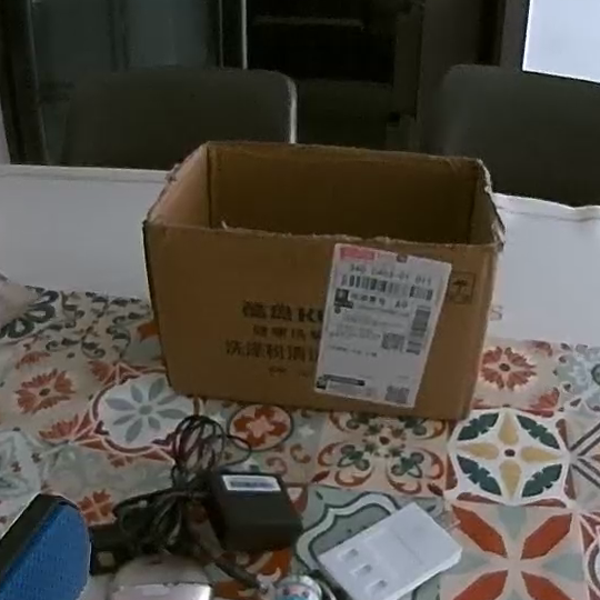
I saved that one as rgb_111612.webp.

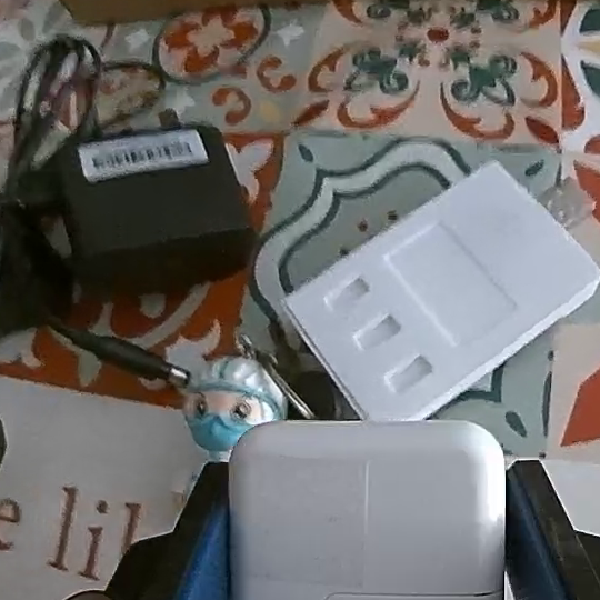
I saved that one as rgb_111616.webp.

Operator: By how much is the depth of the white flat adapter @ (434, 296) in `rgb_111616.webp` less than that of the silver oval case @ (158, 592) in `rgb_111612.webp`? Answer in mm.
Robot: 163 millimetres
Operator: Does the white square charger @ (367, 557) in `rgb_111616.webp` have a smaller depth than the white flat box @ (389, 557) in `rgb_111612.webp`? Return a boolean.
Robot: true
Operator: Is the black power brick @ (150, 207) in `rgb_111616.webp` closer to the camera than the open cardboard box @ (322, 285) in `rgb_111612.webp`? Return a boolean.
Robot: true
